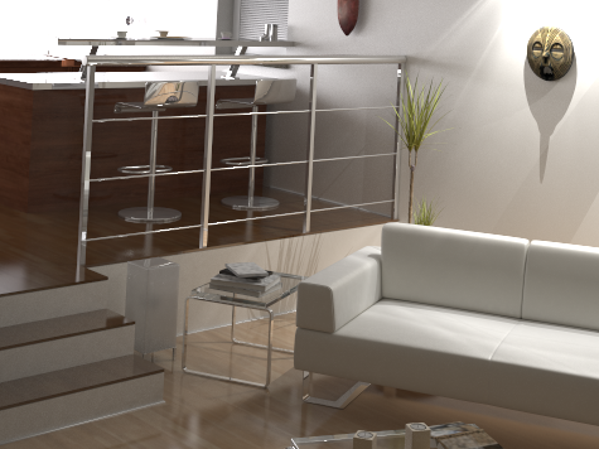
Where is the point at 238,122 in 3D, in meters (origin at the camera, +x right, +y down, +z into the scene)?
(-0.43, -0.71, 7.83)

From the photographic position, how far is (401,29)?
7.01 m

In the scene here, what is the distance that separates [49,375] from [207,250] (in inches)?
54.1

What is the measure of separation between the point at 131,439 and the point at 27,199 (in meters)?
2.47

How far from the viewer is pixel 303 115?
780cm

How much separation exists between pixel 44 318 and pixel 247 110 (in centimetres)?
291

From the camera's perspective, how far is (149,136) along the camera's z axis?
7357 mm

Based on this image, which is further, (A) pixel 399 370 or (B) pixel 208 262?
(B) pixel 208 262

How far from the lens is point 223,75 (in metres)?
8.07

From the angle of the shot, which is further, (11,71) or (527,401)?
(11,71)

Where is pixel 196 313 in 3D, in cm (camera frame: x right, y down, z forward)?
(-56, 46, 625)

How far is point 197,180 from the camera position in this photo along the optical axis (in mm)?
7689

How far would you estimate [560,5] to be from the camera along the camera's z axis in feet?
19.9

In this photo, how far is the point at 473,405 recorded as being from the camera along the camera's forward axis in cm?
538

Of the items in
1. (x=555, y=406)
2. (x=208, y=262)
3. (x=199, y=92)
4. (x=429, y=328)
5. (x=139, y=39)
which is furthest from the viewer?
(x=199, y=92)

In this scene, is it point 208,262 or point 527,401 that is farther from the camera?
point 208,262

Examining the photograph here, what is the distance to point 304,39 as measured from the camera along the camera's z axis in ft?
25.3

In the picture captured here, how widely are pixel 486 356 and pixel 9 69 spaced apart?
499cm

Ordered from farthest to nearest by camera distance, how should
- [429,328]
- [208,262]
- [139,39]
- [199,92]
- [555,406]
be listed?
[199,92]
[139,39]
[208,262]
[429,328]
[555,406]

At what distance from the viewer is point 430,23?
6817 mm

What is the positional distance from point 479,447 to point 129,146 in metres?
3.80

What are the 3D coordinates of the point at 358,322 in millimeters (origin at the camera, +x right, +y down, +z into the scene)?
(269, 426, 5187)

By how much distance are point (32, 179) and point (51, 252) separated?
106 cm
